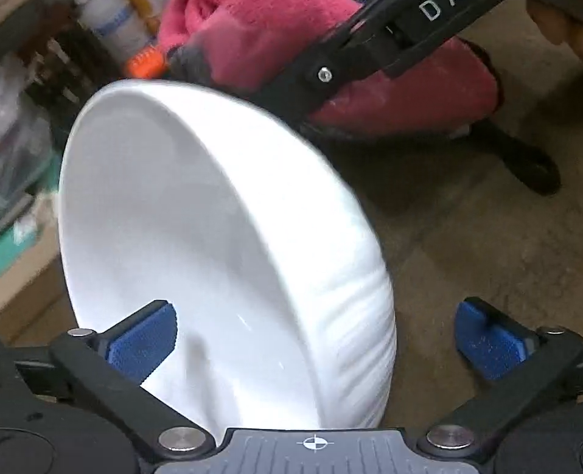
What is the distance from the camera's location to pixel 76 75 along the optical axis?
0.879 ft

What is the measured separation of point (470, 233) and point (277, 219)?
4.09 inches

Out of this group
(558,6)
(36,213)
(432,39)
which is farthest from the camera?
(36,213)

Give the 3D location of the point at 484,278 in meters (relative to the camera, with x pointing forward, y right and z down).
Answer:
(0.156, 0.070, 0.016)

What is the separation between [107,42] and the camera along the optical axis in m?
0.32

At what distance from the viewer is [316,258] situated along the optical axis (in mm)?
95

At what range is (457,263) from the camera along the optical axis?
0.16 metres

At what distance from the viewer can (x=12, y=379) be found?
0.237 ft

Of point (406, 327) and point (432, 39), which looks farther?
point (406, 327)

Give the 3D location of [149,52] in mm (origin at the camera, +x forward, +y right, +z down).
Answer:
(295, -104, -130)

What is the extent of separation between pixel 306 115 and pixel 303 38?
2.9cm

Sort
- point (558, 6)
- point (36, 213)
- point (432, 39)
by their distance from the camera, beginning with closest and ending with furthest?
1. point (432, 39)
2. point (558, 6)
3. point (36, 213)

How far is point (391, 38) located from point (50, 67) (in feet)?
0.80

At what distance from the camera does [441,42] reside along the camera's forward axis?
0.371 ft

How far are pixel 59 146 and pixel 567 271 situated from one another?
31.7 centimetres

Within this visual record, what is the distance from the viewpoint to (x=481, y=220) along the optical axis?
168mm

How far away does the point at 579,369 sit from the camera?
0.08 metres

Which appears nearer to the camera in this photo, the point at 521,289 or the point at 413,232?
the point at 521,289

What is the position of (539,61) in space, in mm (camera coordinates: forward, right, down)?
(195, 128, -89)

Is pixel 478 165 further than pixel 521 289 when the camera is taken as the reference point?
Yes

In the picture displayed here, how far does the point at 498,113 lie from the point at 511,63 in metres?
0.04

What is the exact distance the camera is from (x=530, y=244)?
15.4 centimetres

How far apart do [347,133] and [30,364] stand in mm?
142
